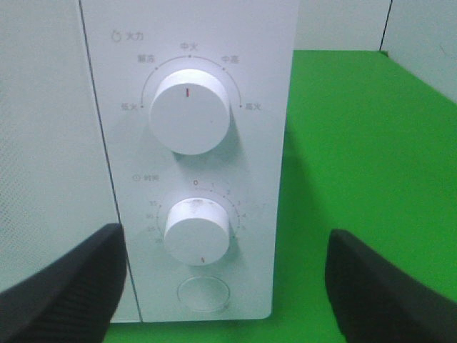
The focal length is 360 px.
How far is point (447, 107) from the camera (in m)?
0.614
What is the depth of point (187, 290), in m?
0.232
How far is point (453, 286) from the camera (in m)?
0.294
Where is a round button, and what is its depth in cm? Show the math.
Pixel: (202, 293)
Endpoints: (178, 294), (229, 294)
Size in the image = 229 - 178 = 51 px
Physical size ~ 3.3 cm
Distance = focal length * physical size / size in the image = 360 * 3.3 / 51 = 23.3 cm
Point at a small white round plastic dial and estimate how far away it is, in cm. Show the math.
Pixel: (197, 231)
Endpoints: (197, 198), (197, 265)
Size in the image = 265 - 198 = 67 px
Physical size ~ 3.9 cm
Distance = focal length * physical size / size in the image = 360 * 3.9 / 67 = 21.0 cm
